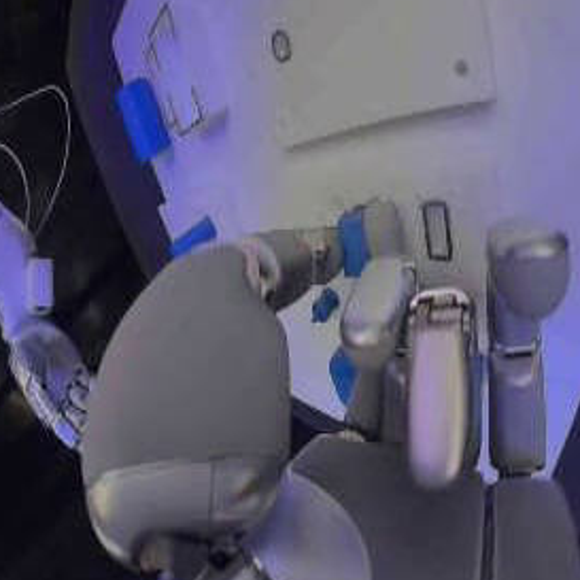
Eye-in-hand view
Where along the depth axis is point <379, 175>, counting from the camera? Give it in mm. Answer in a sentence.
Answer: Relative to the camera, point <379, 175> sits at a depth of 124 mm.
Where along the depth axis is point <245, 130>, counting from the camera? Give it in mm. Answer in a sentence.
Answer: Relative to the camera, point <245, 130> sits at a depth of 175 mm.
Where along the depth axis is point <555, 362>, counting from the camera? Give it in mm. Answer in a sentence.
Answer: Relative to the camera, point <555, 362> sits at a depth of 102 mm.
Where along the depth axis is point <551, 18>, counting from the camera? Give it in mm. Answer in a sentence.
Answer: Relative to the camera, point <551, 18> sits at a depth of 50 mm.
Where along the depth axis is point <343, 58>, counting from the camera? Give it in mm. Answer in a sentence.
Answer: Relative to the camera, point <343, 58> sits at a depth of 104 mm.
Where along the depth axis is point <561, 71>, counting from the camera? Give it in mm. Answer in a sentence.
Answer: Relative to the camera, point <561, 71> sits at a depth of 56 mm.
